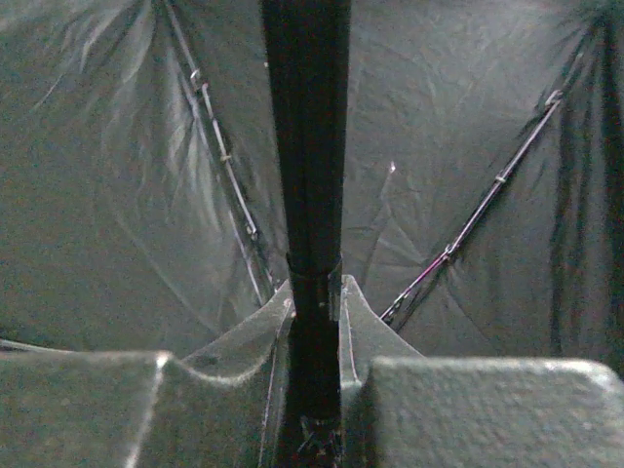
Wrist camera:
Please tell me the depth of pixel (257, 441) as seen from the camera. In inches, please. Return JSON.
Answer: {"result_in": 2.6}
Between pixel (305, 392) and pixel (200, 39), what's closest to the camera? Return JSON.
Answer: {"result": "pixel (305, 392)"}
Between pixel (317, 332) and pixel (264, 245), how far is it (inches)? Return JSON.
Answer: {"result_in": 8.4}
